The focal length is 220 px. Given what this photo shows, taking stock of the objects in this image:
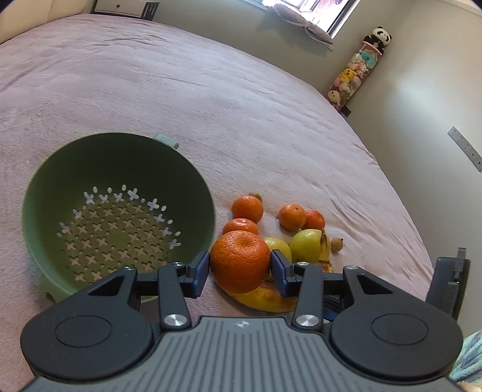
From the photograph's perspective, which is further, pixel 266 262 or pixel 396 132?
pixel 396 132

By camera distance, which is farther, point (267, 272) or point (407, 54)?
point (407, 54)

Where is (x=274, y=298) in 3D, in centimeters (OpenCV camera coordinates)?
(3.9, 11.4, 24.6)

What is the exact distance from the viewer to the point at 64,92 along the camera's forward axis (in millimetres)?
337

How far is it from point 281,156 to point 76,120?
456 millimetres

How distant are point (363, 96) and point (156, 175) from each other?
2.572m

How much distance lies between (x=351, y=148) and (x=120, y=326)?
1.057 metres

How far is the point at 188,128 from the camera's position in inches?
17.33

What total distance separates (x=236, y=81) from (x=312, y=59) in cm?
184.5

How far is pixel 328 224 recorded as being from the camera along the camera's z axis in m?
0.442

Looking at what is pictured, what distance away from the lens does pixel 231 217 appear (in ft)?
1.127

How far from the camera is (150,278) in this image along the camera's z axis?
9.4cm

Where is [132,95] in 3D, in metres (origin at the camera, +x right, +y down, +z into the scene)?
(-0.253, -0.245, 0.435)

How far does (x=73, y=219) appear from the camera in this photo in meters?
0.219

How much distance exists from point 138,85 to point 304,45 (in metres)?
2.166

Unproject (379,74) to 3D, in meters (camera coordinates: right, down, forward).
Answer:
(1.501, -1.382, 1.824)

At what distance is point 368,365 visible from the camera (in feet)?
0.124

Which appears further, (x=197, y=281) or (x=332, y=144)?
(x=332, y=144)

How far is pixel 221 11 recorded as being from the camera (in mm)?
1567

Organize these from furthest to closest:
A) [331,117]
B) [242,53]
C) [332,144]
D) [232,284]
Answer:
[242,53] → [331,117] → [332,144] → [232,284]

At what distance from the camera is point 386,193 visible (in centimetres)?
78.6

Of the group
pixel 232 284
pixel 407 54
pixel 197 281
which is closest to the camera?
pixel 197 281

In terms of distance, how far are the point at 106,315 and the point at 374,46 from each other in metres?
2.803
